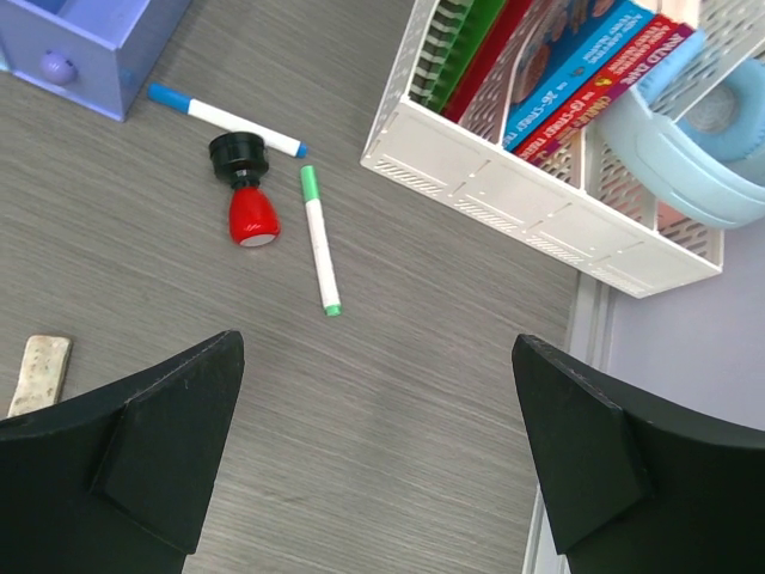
How far must the end effector move forward until its tips are level with the rack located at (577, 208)? Tell me briefly.
21.2 centimeters from the fingertips.

Tell me if the rack is further right than the fingers.
yes

